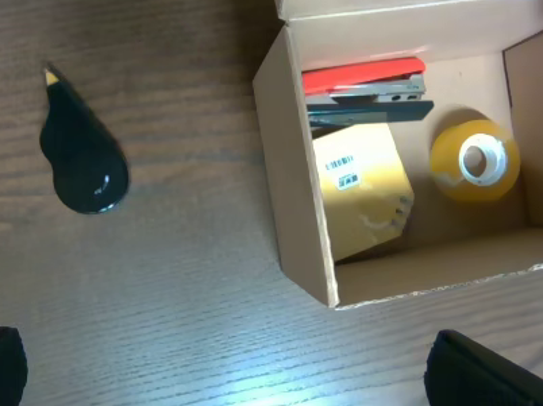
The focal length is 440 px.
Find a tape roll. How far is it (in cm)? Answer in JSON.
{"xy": [474, 159], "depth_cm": 30.2}
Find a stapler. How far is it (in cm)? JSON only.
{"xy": [365, 84], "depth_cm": 28.4}
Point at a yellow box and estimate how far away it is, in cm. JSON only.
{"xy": [365, 192], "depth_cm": 29.0}
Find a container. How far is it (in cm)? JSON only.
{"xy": [307, 212], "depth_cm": 21.4}
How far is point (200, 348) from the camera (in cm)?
29.5
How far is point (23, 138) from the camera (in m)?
0.284
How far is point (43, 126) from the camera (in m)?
0.271
